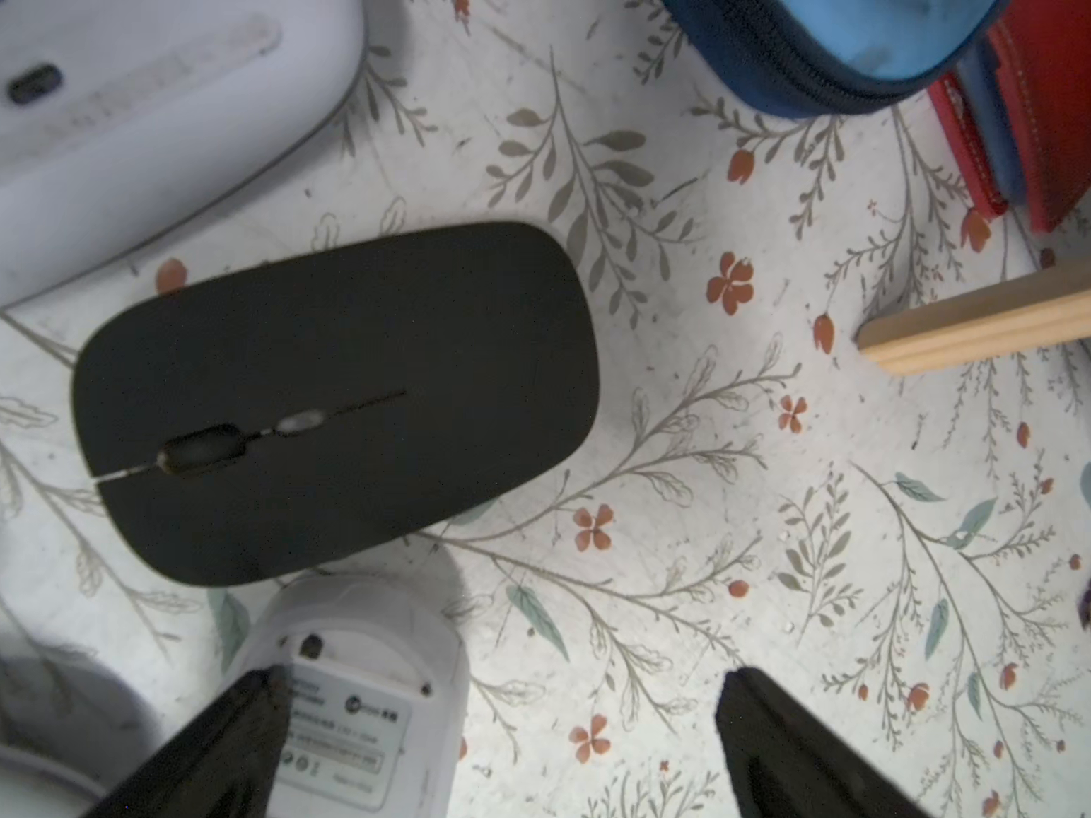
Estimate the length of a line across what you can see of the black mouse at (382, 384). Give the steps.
Physical size ≈ 10.8 cm
Opposite edges: (94, 475), (590, 319)
Size in the image = √((590 - 94)² + (475 - 319)²) = 520 px
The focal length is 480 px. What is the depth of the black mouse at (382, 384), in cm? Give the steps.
Distance = focal length · physical size / size in the image = 480 · 10.8 / 520 = 10.0 cm
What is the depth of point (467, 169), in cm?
11.7
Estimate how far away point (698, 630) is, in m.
0.152
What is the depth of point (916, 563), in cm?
17.6
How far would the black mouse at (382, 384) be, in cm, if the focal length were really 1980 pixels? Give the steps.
Distance = focal length · physical size / size in the image = 1980 · 10.8 / 520 = 41.1 cm
